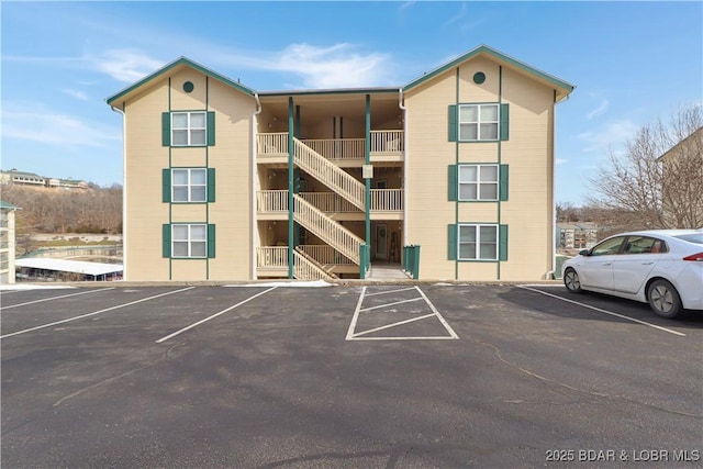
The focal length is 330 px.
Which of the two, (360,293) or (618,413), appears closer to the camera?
(618,413)

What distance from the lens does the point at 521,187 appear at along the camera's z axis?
48.1 feet

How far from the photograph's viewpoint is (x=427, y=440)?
2619mm

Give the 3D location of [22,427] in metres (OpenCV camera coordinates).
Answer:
(-3.01, 1.77, 2.98)

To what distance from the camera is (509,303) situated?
7.37m

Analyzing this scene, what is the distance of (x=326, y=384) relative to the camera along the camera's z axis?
3623mm

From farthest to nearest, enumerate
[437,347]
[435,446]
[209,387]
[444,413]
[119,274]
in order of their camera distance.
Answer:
[119,274]
[437,347]
[209,387]
[444,413]
[435,446]

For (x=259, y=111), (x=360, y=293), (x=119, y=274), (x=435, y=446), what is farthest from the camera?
(x=119, y=274)

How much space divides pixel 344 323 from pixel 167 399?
10.5 ft

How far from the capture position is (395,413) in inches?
119

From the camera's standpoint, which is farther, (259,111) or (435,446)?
(259,111)

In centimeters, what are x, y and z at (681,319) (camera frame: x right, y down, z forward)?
(582, 149, 574)

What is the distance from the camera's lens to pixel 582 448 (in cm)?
253

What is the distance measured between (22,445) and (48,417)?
1.41ft

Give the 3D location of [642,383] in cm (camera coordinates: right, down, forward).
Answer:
(316, 162, 354)

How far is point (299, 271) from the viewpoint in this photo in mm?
15164

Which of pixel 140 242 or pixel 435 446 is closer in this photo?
pixel 435 446

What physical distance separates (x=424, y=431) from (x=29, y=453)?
323 cm

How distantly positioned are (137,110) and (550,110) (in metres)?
19.3

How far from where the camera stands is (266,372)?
13.1 feet

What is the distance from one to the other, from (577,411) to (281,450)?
2.68m

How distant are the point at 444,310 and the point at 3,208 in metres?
42.3

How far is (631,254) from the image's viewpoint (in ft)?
21.6
